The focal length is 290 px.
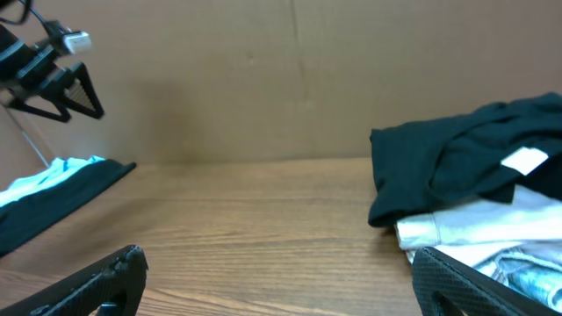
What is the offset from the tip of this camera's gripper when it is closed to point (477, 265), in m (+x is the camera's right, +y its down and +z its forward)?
(0.206, 0.078, 0.197)

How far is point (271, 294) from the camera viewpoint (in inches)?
14.02

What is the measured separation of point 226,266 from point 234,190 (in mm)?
210

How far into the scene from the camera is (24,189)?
762 mm

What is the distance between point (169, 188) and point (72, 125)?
1.298ft

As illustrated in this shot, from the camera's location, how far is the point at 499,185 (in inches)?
11.45

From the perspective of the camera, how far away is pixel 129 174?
76.4cm

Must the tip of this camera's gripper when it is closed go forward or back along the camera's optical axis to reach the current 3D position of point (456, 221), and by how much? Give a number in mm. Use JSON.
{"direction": "forward", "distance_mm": 222}

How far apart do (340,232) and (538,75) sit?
17.54 inches

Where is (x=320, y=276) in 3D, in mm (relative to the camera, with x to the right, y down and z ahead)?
(54, 155, 367)

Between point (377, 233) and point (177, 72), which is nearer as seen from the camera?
point (377, 233)

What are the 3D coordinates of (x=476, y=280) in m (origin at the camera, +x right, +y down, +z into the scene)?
(0.047, 0.030, 0.067)

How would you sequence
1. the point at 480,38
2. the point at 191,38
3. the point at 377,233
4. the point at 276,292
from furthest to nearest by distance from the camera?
the point at 191,38, the point at 480,38, the point at 377,233, the point at 276,292

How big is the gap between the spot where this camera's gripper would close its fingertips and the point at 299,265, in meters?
0.32

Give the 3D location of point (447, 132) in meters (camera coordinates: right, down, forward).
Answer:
(0.220, -0.031, 0.369)

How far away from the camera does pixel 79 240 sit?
53.0cm

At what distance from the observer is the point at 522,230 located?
290 millimetres

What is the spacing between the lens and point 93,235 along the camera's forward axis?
534 mm

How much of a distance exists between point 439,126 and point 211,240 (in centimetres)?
38.6

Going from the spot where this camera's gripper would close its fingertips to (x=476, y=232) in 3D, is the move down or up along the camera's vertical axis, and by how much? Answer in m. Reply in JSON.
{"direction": "down", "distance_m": 0.047}

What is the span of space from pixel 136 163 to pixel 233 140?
325 mm

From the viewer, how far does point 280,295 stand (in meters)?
0.35

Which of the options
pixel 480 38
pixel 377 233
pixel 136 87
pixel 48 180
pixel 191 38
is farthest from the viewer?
pixel 48 180

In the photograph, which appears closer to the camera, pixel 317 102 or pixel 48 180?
pixel 317 102

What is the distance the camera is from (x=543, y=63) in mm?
482

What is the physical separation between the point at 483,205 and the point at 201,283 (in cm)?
36.4

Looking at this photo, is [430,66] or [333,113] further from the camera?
[333,113]
